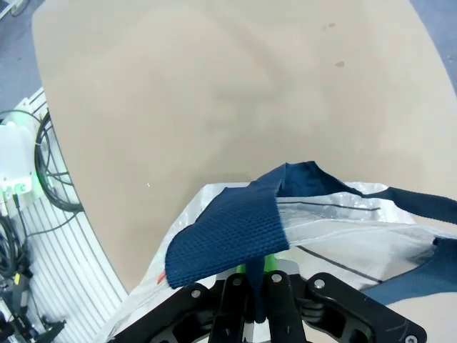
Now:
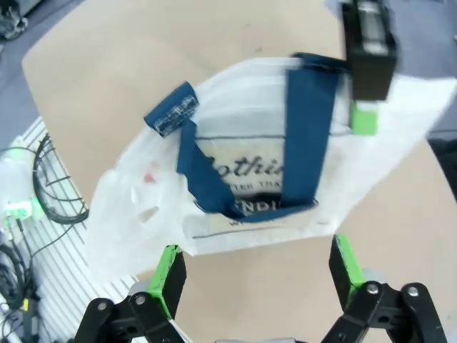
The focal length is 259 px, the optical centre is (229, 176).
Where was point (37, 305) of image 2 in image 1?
[29, 281]
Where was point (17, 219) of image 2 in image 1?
[14, 195]
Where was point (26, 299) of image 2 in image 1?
[17, 274]
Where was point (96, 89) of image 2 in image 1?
[116, 72]
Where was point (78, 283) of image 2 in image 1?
[74, 272]
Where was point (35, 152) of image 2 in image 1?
[40, 121]
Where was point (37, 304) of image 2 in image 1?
[29, 280]
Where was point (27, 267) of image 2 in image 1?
[21, 244]
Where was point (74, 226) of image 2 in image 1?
[77, 216]
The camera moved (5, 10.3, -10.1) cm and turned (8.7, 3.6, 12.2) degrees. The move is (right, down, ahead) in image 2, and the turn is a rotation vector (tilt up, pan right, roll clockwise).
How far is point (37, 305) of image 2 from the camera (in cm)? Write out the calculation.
In image 1: (29, 281)
Lens distortion: too large to triangulate
Estimated depth ≈ 52.4 cm
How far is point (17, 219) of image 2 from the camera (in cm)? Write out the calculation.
In image 1: (14, 195)
Lens distortion: too large to triangulate
Estimated depth ≈ 49.4 cm
